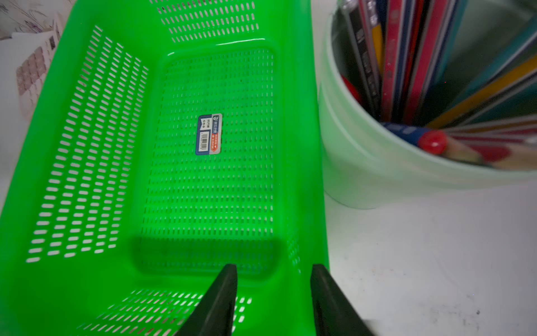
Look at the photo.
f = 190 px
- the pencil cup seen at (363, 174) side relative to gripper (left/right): right
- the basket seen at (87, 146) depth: 20 centimetres
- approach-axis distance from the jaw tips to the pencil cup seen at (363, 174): 3 centimetres
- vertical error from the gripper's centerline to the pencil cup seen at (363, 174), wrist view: 4 centimetres up
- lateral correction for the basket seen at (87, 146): left
